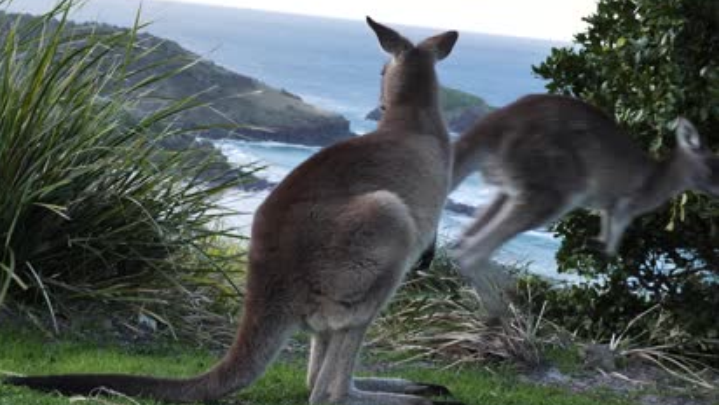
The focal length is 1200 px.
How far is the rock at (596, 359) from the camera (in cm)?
885.2
